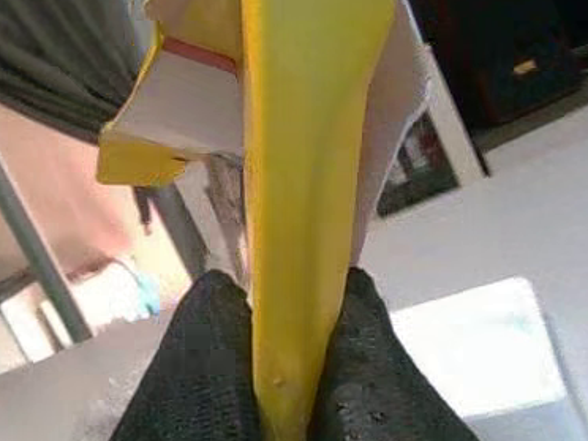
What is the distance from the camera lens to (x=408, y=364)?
70mm

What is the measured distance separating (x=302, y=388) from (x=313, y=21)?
0.04 metres

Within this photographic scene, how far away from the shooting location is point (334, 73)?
72 mm

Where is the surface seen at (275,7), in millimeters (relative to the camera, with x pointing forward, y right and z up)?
(70, -2, 23)

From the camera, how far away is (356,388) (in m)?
0.06

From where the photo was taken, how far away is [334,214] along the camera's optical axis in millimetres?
70

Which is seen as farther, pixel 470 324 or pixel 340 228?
pixel 470 324

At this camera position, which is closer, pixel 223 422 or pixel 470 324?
pixel 223 422

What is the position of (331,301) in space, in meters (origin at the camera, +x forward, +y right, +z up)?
(0.070, 0.004, -0.009)

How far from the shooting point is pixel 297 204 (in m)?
0.07

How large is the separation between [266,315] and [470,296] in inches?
13.31

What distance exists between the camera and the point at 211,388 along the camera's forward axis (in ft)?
0.21

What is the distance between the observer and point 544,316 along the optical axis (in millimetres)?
412

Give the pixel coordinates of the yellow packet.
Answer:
(302,138)

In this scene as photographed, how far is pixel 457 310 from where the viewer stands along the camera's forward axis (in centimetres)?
37.7

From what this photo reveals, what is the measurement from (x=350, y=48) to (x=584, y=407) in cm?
29.3
